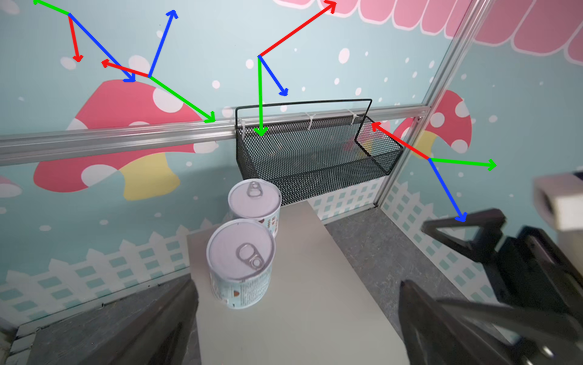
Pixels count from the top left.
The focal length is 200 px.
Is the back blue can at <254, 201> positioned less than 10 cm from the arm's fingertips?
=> Nope
